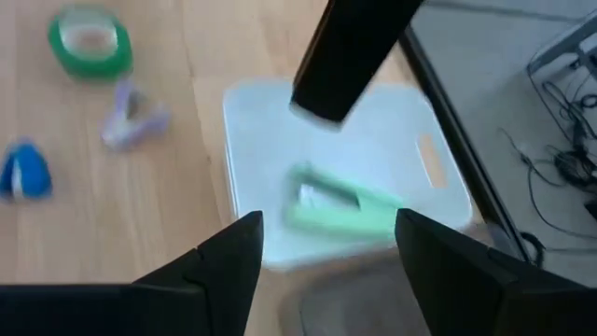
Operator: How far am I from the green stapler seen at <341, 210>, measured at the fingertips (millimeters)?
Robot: About 157 mm.
